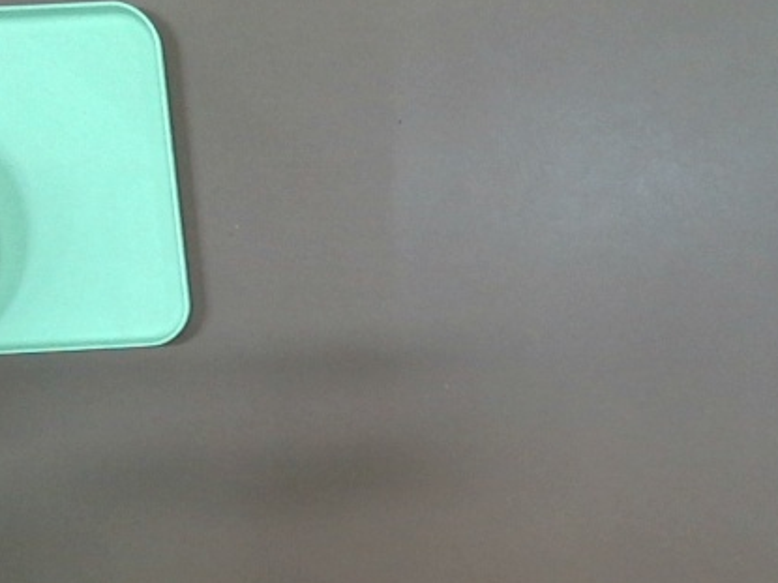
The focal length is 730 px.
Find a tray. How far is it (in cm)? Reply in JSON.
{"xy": [40, 100], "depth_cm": 56.7}
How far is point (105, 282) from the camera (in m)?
0.59
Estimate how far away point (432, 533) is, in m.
0.63
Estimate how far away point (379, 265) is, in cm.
59.3
